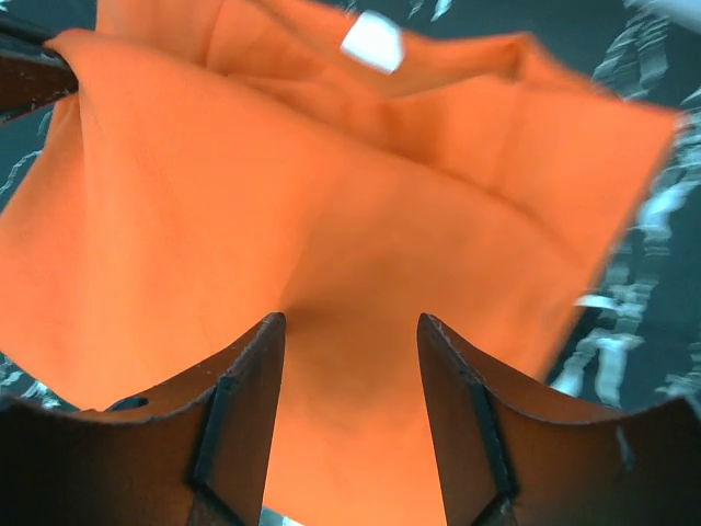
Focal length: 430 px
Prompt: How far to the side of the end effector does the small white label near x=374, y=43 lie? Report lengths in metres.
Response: Right by 0.011 metres

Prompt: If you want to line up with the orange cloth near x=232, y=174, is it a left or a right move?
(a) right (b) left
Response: b

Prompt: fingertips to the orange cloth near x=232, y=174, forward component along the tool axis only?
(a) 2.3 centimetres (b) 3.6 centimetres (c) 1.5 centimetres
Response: b

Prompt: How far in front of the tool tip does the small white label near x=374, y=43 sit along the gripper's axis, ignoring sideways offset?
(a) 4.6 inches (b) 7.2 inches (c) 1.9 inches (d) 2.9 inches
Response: a

